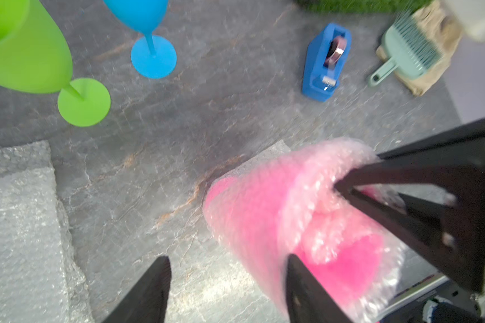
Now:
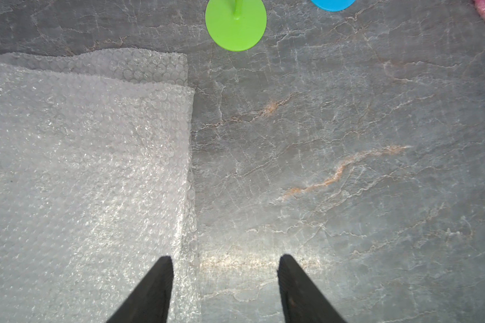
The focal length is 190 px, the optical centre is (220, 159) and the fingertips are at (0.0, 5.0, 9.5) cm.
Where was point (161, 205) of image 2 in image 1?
[43, 271]
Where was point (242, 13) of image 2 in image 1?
[87, 97]
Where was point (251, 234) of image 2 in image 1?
[137, 265]
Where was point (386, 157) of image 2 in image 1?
[229, 167]
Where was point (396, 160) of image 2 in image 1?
[237, 167]
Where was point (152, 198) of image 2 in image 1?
[35, 267]
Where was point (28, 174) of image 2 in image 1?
out of view
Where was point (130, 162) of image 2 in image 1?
[6, 244]
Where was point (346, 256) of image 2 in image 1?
[220, 253]
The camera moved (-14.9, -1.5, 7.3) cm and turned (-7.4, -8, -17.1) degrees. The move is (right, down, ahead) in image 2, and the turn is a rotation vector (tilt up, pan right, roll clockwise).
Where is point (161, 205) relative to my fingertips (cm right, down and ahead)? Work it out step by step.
Match in image 1: (43, 271)
Lens distortion: small
With the camera's turn undone = (43, 271) rotated by (7.4, 8, 17.1) degrees = (76, 187)
Parallax in x = 76 - 161 = -85 px
Pixels from centre = 76 - 220 = -144 px
Depth = (focal length × move right - pixels from centre × move ahead) / parallax = (190 × (-14.9) - (-144) × 7.3) / (-85) = (-2831 - (-1051.2)) / (-85) = -1779.8 / (-85) = 20.9 cm
Right of the camera ≈ -6.6 cm
Down from the camera ≈ 4.7 cm
From the fingertips = (right, down, depth) - fingertips = (-6.6, 4.7, 20.9) - (0.0, 5.0, 9.5) = (-6.6, -0.3, 11.4) cm
Would closing now pinch that exact spot? no
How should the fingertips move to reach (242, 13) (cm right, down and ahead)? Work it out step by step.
Match in image 1: (87, 97)
Lens distortion: small
With the camera's turn undone = (87, 97) rotated by (7.4, 8, 17.1) degrees = (143, 42)
Parallax in x = 143 - 242 = -99 px
Pixels from centre = 143 - 220 = -77 px
Depth = (focal length × move right - pixels from centre × move ahead) / parallax = (190 × (-14.9) - (-77) × 7.3) / (-99) = (-2831 - (-562.1)) / (-99) = -2268.9 / (-99) = 22.9 cm
Right of the camera ≈ 2.6 cm
Down from the camera ≈ -16.5 cm
From the fingertips = (right, down, depth) - fingertips = (2.6, -16.5, 22.9) - (0.0, 5.0, 9.5) = (2.6, -21.5, 13.4) cm
Would closing now pinch that exact spot? no
